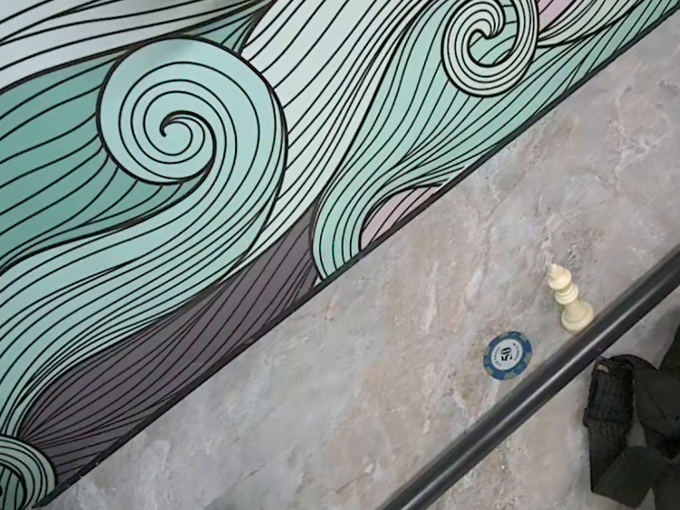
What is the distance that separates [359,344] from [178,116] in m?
0.241

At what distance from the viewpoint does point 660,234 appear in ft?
1.459

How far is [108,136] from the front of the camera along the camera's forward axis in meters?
0.575

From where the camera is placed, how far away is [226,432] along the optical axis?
59.7cm

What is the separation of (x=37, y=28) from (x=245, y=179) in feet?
0.602

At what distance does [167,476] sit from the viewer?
23.87 inches

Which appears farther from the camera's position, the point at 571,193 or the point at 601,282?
the point at 571,193

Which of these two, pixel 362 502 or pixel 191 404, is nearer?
pixel 362 502

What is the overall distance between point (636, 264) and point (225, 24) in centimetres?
38.5

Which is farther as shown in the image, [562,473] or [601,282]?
[601,282]

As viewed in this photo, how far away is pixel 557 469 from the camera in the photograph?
381 millimetres

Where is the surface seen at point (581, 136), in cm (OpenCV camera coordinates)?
(23.7, -11.0, 56.4)

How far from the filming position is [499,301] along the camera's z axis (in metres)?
0.501

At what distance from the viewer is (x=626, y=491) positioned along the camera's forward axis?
30.0 cm

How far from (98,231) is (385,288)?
25.5 centimetres

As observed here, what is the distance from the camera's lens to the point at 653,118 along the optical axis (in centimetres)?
52.4

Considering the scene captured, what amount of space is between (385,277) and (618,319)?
0.839 ft

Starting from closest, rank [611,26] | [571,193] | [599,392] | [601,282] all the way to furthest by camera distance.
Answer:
[599,392] < [601,282] < [571,193] < [611,26]

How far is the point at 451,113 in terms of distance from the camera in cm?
63.8

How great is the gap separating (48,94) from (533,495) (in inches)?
18.35

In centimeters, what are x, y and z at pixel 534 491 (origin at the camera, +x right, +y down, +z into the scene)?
(13.0, 14.9, 38.3)

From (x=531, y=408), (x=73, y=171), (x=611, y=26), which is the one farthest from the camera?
(x=611, y=26)

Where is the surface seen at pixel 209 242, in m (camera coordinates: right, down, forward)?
(-0.117, -0.009, 0.641)
